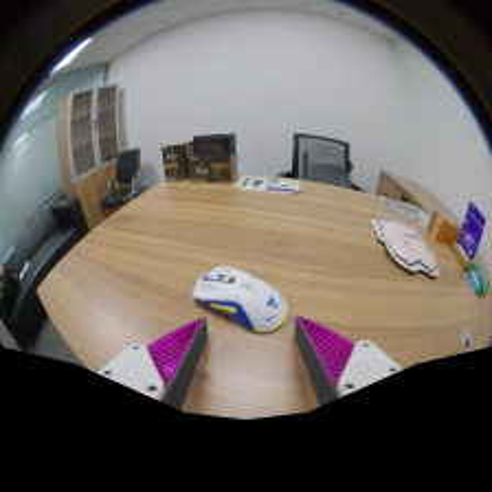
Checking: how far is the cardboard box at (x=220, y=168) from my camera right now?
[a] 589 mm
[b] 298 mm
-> [a]
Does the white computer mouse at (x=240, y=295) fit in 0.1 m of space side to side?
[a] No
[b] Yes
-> [b]
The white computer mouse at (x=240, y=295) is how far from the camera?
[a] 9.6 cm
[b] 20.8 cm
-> [b]
